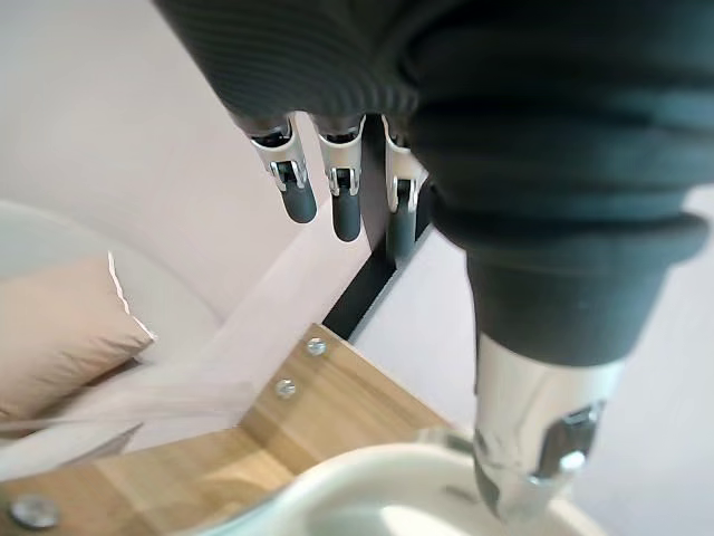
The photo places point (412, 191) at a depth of one hundred sixty-one millimetres.
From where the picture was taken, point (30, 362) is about five hundred ninety-six millimetres away.
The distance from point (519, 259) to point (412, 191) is one hundred nineteen millimetres.
